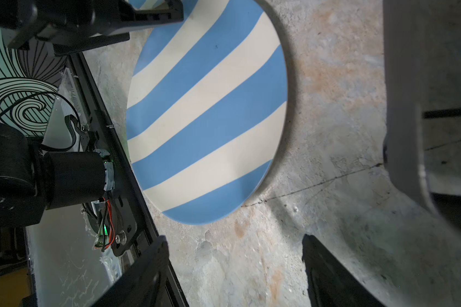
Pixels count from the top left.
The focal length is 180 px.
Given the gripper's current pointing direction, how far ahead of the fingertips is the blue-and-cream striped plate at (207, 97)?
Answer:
Around 10.8 centimetres
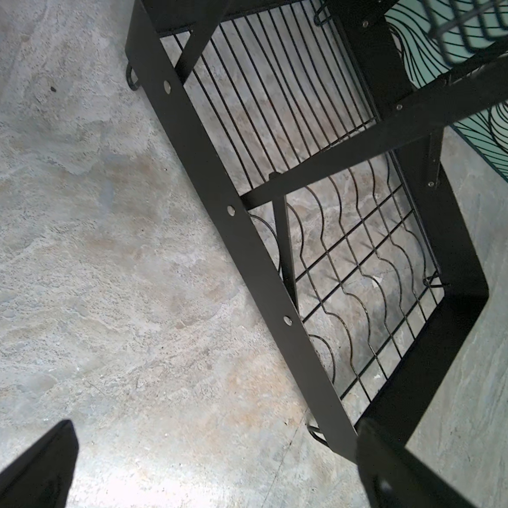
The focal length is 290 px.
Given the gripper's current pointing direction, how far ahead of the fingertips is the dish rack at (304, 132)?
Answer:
Around 28.9 centimetres
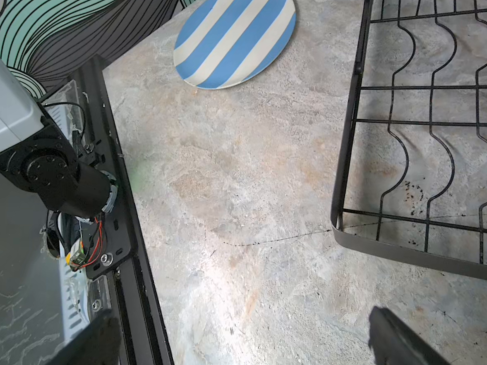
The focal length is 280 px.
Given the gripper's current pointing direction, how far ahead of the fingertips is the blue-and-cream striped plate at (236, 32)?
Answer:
Around 41.9 centimetres
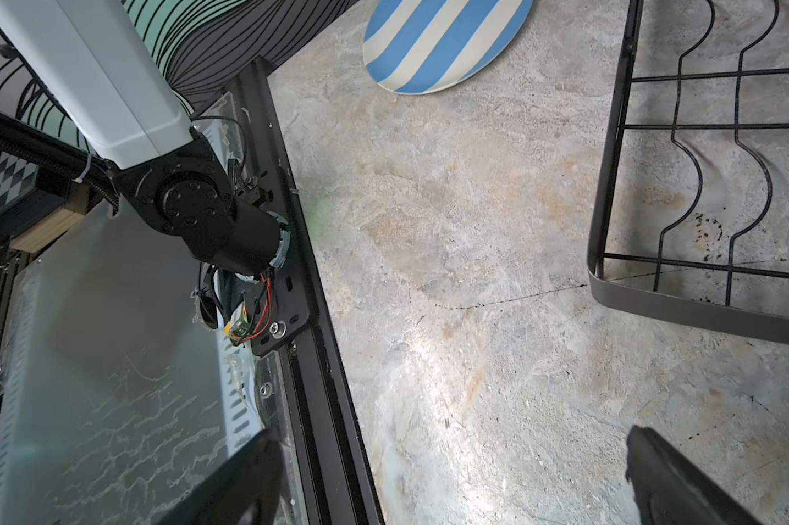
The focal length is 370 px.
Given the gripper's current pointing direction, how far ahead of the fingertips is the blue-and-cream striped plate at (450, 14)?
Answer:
Around 40.8 centimetres
